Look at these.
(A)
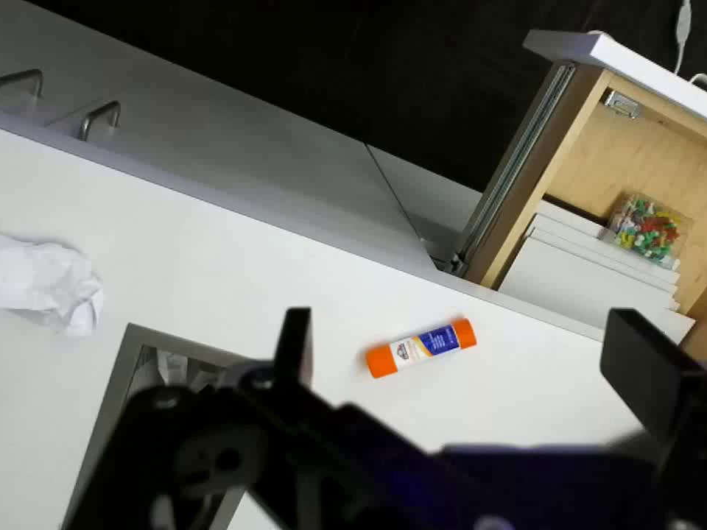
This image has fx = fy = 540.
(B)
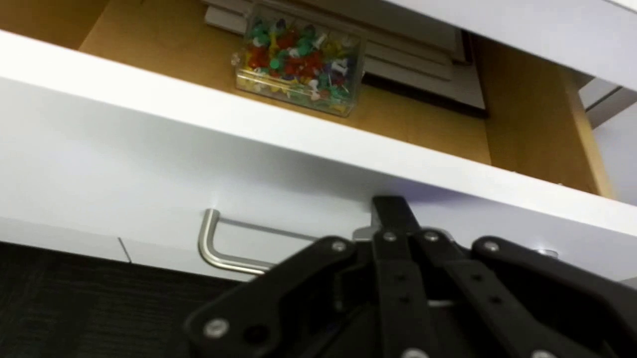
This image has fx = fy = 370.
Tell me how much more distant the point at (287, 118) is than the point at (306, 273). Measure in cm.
approximately 4.4 centimeters
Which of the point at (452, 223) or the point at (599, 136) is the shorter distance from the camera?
the point at (452, 223)
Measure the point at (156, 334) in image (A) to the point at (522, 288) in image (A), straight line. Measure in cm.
approximately 42.2 centimeters
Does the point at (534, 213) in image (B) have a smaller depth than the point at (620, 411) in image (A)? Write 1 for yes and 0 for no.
1
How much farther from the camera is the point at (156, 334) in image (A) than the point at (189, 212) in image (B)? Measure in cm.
29.8 centimeters
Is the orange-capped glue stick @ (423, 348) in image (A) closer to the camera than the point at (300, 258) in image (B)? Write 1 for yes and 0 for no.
0
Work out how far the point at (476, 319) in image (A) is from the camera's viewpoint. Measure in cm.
approximately 52.4 centimeters
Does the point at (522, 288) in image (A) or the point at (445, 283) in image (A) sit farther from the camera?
the point at (522, 288) in image (A)
